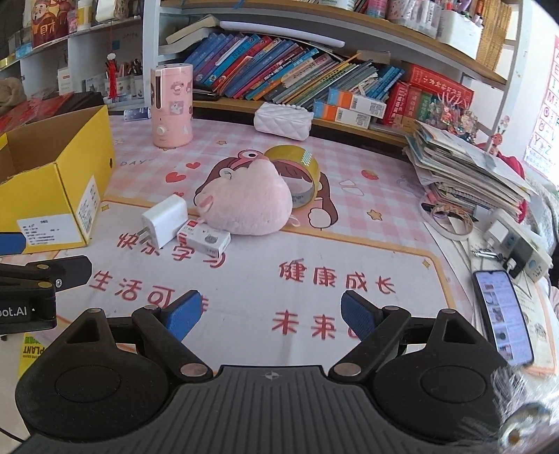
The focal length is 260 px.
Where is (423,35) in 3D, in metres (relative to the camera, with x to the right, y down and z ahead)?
(0.339, -0.435, 0.375)

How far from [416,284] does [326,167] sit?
0.277 meters

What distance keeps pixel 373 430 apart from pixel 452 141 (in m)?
0.536

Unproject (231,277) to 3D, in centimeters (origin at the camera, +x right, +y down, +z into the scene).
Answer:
(-4.0, 4.6, 26.2)

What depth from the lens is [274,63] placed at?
22.21 inches

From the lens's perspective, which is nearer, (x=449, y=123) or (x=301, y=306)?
(x=301, y=306)

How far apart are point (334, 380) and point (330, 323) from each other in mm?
194

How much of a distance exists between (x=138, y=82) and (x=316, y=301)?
34.61 inches

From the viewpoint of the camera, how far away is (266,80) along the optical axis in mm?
596

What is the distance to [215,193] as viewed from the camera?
277 mm

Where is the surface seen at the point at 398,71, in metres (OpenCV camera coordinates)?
(0.328, -0.413, 0.516)

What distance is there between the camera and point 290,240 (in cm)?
31.4

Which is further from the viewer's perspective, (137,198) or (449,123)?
(449,123)

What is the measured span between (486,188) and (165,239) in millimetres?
546

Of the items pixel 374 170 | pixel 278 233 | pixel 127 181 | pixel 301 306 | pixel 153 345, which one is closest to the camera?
pixel 153 345

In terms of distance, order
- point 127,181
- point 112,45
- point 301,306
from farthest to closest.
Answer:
point 112,45 > point 127,181 > point 301,306

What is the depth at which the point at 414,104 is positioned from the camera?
59.5 cm

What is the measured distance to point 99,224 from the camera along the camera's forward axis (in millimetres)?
290

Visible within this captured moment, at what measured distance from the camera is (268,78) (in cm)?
59.1

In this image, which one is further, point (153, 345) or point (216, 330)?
point (216, 330)

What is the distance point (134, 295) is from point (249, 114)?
0.537 metres

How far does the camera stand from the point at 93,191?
29.0 centimetres

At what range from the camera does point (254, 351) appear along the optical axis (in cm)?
20.6
